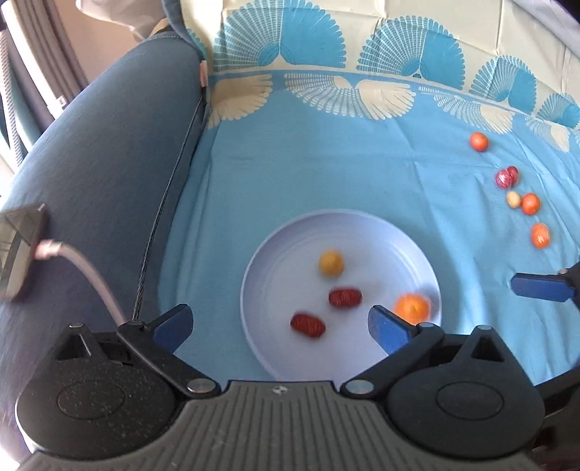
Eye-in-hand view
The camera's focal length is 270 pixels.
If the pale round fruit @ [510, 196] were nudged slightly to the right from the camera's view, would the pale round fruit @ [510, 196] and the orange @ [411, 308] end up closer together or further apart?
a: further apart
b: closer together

a

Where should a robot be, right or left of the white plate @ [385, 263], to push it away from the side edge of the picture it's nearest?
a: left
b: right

b

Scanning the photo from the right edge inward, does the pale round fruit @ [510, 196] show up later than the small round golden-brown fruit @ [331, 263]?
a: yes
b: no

b

